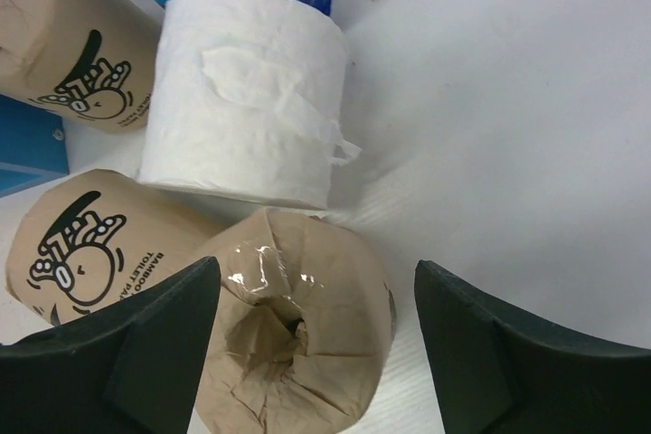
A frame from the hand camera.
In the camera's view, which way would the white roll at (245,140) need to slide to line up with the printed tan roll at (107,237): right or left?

Left.

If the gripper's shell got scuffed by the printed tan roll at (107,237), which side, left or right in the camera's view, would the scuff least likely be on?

Right.

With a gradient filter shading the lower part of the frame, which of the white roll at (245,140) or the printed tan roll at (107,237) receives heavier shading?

The printed tan roll.

